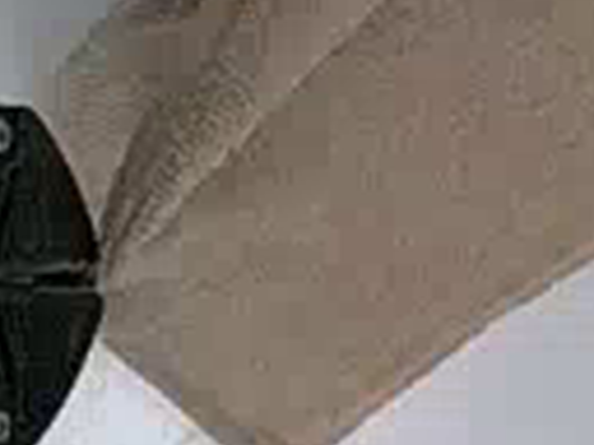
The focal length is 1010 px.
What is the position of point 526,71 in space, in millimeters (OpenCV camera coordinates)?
(83, -54, 357)

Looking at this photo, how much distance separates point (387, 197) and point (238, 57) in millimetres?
86

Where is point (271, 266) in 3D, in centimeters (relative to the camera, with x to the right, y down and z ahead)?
(-0.8, 1.7, 37.3)

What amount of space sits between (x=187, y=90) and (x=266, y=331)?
111 millimetres

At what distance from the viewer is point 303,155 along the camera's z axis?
353 millimetres

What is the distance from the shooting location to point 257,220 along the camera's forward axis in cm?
36.2

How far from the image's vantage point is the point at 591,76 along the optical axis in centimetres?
36.5

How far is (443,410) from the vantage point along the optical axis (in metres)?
0.444

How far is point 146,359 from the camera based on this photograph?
1.250ft

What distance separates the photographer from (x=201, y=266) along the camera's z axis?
0.366 metres

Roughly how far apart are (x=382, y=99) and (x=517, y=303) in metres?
0.116

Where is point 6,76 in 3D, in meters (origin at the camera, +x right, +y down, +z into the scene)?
(-0.085, -0.043, 0.317)

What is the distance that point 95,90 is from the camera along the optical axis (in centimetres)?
31.8

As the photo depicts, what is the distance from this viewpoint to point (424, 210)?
377 millimetres

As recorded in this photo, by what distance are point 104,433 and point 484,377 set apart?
0.537 feet

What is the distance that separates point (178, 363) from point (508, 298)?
5.25 inches

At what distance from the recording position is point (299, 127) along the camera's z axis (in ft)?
1.142

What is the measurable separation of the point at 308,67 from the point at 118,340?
12.3 cm
